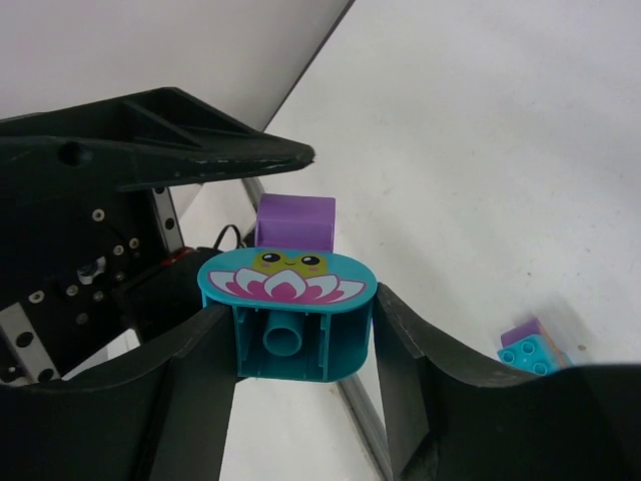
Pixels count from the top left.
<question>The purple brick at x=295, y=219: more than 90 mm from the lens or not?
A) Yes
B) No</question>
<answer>A)</answer>
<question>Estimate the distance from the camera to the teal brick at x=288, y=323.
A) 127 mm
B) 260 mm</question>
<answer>A)</answer>
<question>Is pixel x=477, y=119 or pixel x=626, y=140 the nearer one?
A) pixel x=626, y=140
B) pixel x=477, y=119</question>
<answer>A)</answer>
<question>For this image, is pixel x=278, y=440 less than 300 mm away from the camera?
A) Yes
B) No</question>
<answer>B)</answer>
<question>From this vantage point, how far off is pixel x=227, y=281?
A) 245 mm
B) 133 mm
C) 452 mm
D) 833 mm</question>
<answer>B)</answer>
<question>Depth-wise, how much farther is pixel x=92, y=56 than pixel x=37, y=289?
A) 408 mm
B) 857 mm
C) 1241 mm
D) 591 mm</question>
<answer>A)</answer>
